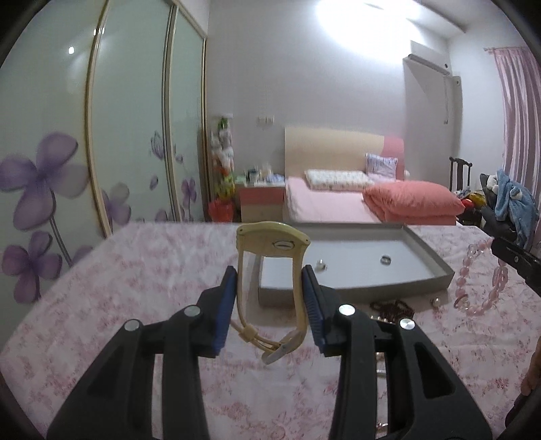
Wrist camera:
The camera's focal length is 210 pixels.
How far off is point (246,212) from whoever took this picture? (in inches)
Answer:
83.2 in
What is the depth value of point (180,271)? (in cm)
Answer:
33.0 cm
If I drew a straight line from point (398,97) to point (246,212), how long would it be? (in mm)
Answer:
2337 mm
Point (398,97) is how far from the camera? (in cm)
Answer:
187.1 cm
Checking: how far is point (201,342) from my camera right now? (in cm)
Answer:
6.0 cm
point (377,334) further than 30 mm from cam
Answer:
Yes
